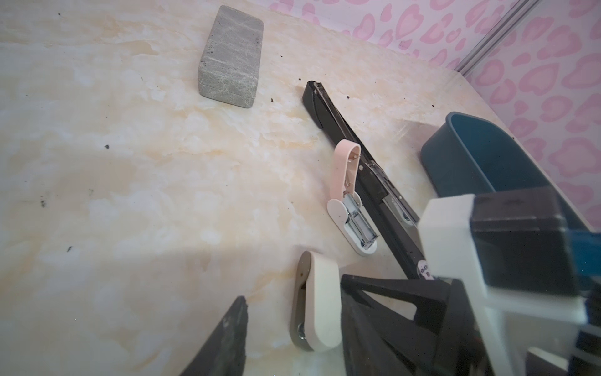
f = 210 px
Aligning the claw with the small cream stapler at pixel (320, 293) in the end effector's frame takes 2 centimeters right and 4 centimeters down.
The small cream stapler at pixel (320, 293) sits 6 centimeters from the gripper's fingertips.
